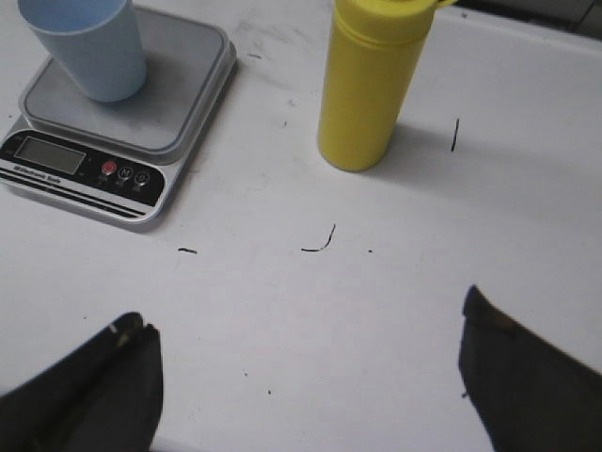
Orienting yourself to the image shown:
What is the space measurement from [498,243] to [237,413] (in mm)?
245

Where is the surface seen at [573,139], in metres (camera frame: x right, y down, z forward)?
(0.257, -0.070, 0.436)

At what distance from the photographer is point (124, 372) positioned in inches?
3.80

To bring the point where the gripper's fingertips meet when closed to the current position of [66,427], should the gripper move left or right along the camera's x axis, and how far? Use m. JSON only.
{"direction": "left", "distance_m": 0.040}

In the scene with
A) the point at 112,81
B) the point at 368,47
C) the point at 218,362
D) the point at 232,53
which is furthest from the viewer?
the point at 232,53

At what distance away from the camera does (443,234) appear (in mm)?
387

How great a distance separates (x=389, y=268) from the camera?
373 millimetres

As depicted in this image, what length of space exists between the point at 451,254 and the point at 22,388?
1.136 feet

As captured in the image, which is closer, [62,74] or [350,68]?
[350,68]

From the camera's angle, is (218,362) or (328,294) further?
(328,294)

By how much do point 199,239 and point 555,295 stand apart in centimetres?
28.6

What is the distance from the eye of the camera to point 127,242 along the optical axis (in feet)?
1.226

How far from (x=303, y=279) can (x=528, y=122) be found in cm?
26.5

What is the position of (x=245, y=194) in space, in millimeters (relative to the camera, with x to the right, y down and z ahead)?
(-46, -18, 397)

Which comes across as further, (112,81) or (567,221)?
(567,221)

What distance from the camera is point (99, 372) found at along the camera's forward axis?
87 millimetres

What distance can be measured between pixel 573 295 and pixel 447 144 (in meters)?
0.162

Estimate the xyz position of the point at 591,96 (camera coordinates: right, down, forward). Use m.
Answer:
(0.288, -0.117, 0.460)

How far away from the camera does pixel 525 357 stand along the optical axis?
86 mm

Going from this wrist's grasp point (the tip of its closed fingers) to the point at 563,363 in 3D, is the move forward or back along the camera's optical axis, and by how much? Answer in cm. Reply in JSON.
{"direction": "back", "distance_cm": 3.3}

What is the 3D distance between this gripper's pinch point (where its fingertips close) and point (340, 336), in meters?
0.240

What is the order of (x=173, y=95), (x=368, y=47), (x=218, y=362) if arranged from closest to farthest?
(x=368, y=47) < (x=218, y=362) < (x=173, y=95)

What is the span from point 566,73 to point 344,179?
0.263 metres

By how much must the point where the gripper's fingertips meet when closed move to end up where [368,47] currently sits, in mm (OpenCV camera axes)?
(39, -133, 166)

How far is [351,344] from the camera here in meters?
0.345

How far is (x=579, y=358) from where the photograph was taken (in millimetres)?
346

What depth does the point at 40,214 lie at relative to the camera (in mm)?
381
